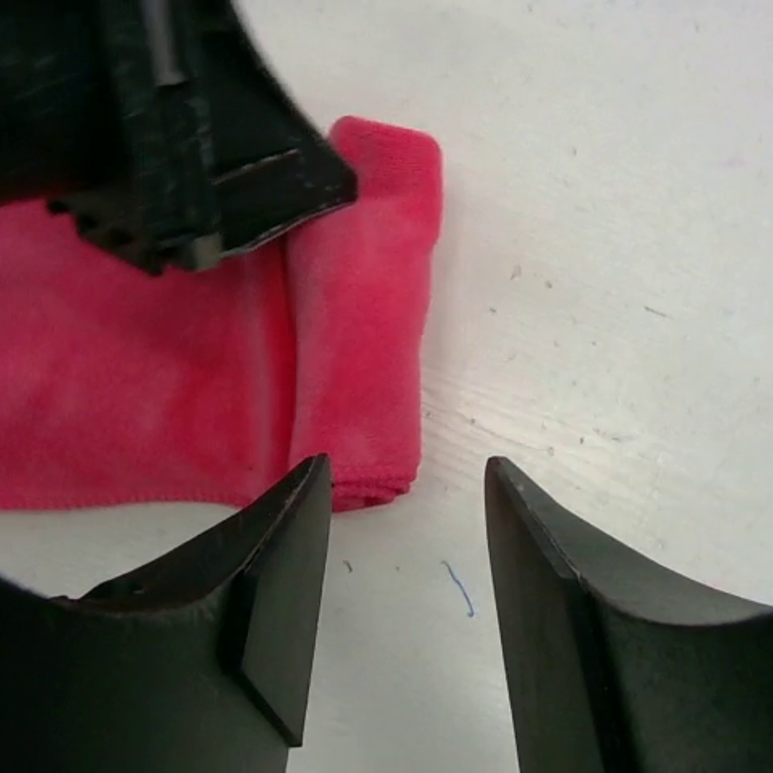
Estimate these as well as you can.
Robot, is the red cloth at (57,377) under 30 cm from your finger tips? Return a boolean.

true

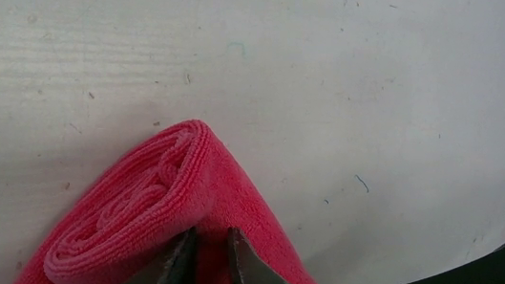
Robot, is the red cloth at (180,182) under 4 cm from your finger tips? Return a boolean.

true

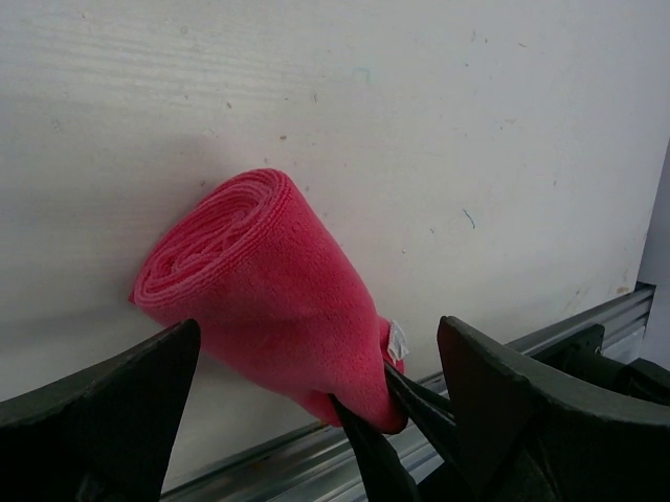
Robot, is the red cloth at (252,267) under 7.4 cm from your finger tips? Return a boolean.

true

